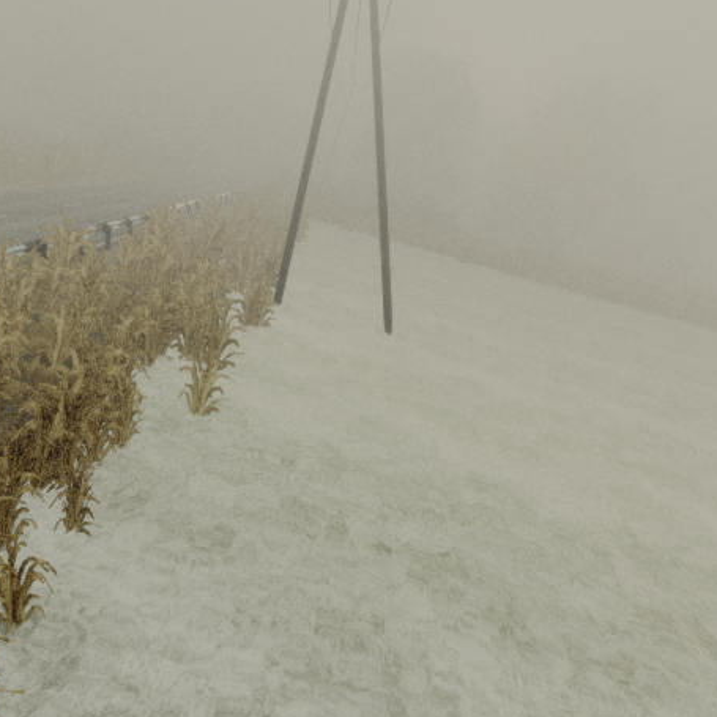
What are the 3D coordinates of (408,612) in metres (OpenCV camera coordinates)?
(0.61, 3.24, 6.54)

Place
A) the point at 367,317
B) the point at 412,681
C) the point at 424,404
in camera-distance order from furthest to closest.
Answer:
the point at 367,317 → the point at 424,404 → the point at 412,681

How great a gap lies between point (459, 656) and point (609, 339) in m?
23.0

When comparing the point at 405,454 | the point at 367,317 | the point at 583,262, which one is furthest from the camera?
the point at 583,262

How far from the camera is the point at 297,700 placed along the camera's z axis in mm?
5019

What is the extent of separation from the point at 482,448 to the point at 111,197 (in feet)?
77.7

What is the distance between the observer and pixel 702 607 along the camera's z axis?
27.6ft

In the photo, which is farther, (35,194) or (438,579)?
(35,194)

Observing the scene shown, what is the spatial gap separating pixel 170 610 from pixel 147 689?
0.90 meters

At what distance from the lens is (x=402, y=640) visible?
610 cm

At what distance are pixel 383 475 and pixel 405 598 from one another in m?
2.80

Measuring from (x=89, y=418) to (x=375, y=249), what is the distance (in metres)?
32.4

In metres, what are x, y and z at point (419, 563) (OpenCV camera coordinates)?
(0.86, 2.97, 7.45)

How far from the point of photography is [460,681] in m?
5.84

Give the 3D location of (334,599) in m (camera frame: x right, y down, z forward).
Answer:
(-0.32, 3.03, 6.35)

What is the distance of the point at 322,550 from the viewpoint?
708 cm

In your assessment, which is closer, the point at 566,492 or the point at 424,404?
the point at 566,492
